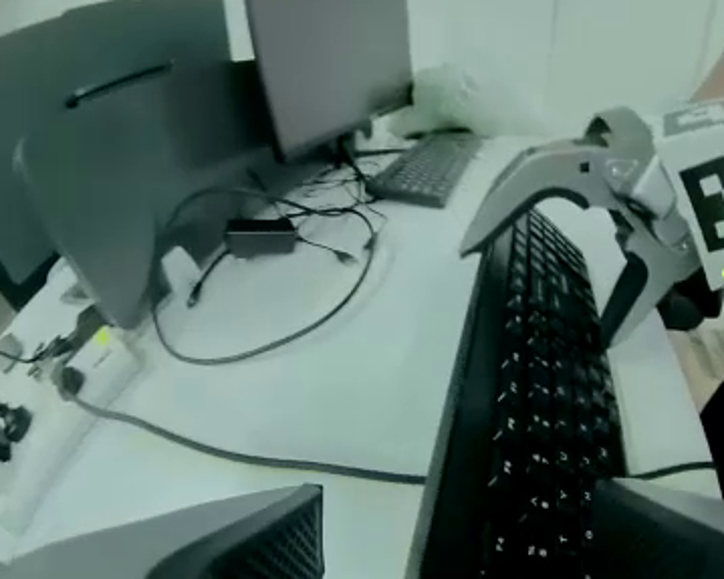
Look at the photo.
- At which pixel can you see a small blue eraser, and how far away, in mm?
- No small blue eraser in view, so I can't say.
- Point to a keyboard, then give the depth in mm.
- (535, 432), 116 mm
